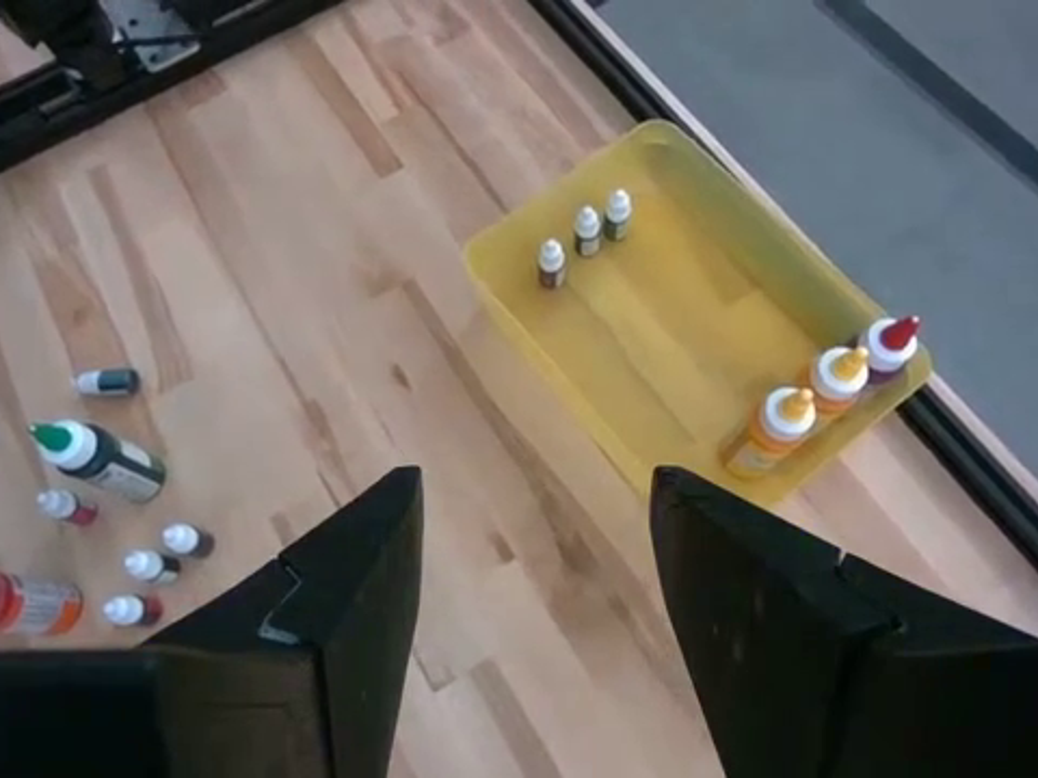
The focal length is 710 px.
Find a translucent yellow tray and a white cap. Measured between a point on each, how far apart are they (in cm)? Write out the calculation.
Translucent yellow tray: at (693, 316), depth ≈ 51.6 cm
White cap: at (554, 256), depth ≈ 49.9 cm
Gap across the image ≈ 11.1 cm
Depth gap = 51.6 − 49.9 = 1.7 cm
Distance = √(gap across the image² + depth gap²) = √(11.1² + 1.7²) = 11.2 cm
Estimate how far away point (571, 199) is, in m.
0.505
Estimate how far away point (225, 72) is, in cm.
64.4
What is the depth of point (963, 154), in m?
1.538
